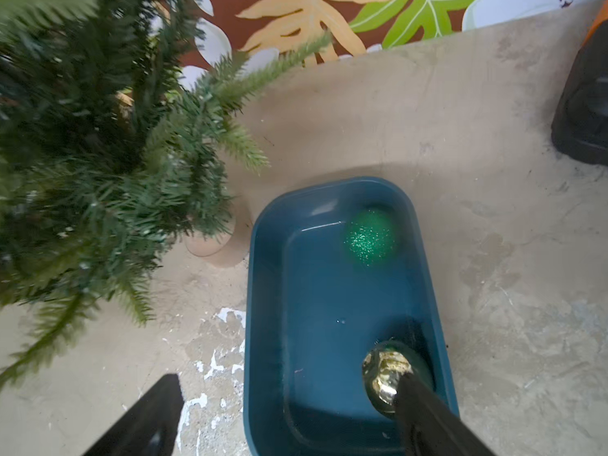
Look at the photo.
A grasp on the green glitter ball @ (369, 237) requires a jaw opening of about 5 cm.
The straight-line distance between the small gold ball @ (384, 373) and the green glitter ball @ (369, 237) is 12 cm.
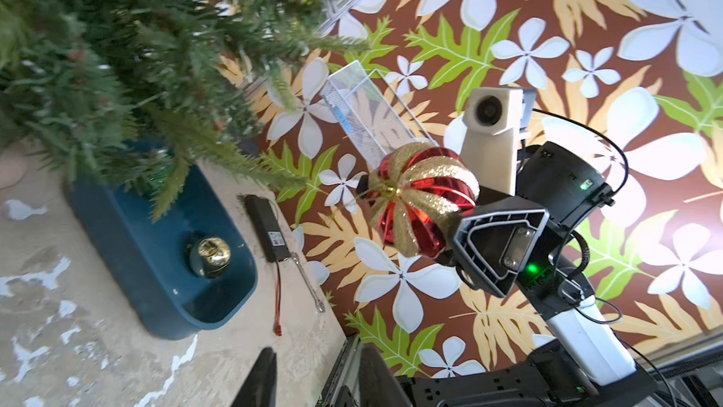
A grasp on the red-and-gold striped ball requires a jaw opening of about 6 cm.
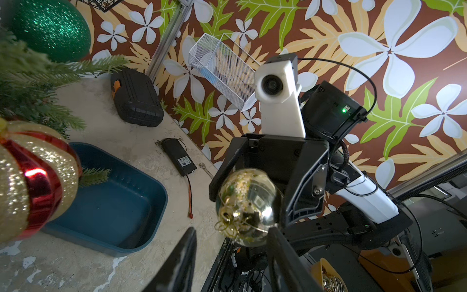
A grasp on the shiny gold ball requires a jaw opening of about 5 cm.
